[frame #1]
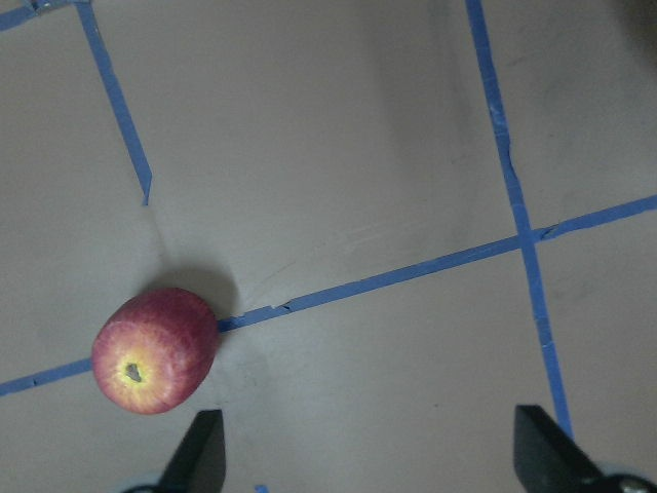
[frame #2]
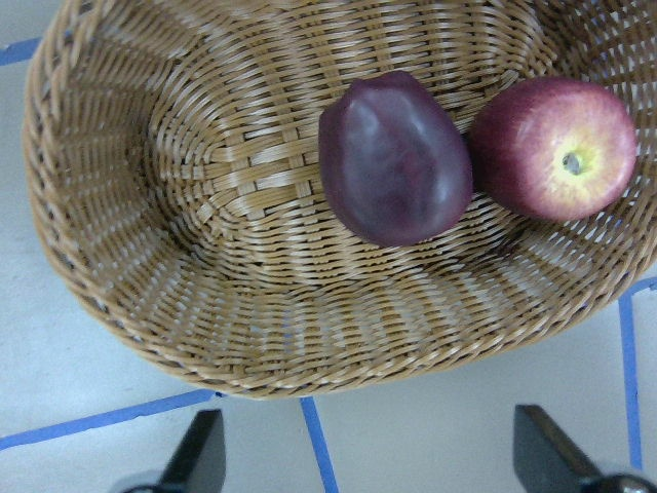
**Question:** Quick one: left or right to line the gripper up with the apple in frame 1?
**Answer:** left

